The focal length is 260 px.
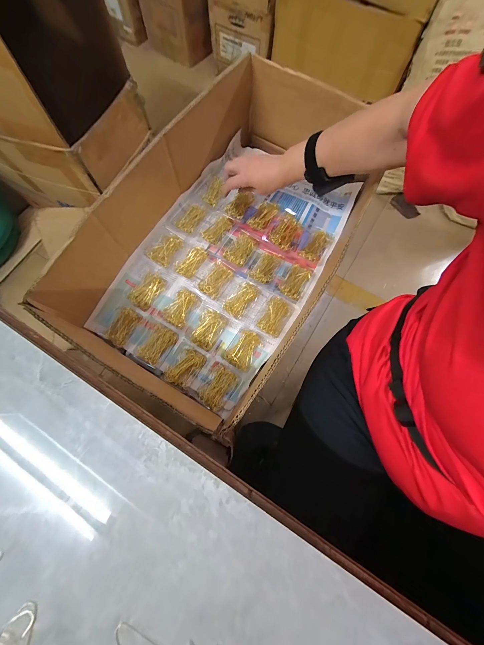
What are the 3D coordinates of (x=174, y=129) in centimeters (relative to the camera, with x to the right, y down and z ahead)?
(-11.4, -32.7, 43.7)

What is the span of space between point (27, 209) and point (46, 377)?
1.434 metres

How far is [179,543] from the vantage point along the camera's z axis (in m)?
0.211

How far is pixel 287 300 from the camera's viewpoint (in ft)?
1.689

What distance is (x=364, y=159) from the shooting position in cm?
34.4

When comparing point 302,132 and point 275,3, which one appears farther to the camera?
point 275,3

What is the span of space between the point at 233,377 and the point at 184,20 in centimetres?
213.6

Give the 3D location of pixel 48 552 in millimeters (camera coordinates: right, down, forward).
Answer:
(-158, 187, 210)

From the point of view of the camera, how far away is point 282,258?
53.6cm

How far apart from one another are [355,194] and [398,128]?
285 millimetres

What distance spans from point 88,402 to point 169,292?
0.303m

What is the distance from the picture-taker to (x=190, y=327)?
0.514 meters

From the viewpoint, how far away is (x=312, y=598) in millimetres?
201

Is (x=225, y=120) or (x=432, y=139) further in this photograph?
(x=225, y=120)

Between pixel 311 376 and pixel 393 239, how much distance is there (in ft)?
3.600

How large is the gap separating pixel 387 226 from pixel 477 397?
125.4 centimetres

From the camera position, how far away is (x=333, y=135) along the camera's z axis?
1.206 feet

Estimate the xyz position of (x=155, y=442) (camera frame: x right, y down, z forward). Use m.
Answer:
(-0.078, 0.108, 0.232)

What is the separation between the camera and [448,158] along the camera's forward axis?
0.212 metres

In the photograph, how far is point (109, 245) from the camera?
45.4cm

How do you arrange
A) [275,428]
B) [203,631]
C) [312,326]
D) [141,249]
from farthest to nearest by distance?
[312,326] → [275,428] → [141,249] → [203,631]

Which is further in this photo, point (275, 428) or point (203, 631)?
point (275, 428)

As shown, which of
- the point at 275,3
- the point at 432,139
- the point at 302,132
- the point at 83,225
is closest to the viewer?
the point at 432,139
